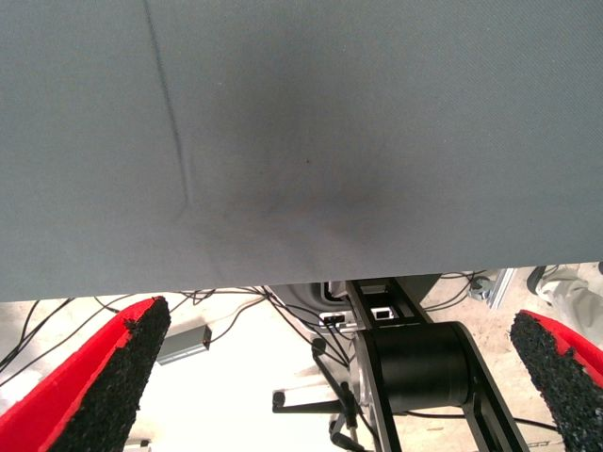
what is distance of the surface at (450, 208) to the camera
22.6 centimetres.
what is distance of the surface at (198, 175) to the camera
20.1 centimetres.
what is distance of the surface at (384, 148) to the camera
20.3 centimetres.
